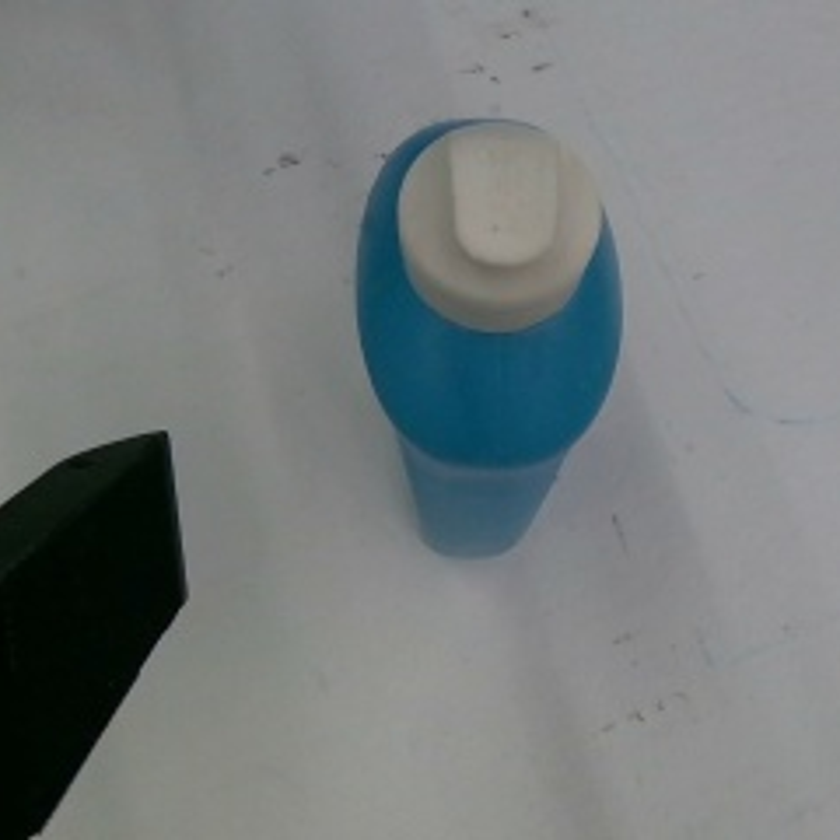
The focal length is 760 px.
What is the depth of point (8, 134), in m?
0.339
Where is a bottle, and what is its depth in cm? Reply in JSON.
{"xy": [488, 260], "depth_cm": 10.9}
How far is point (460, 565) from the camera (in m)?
0.291
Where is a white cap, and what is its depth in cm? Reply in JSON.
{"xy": [498, 201], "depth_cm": 11.1}
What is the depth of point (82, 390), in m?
0.307
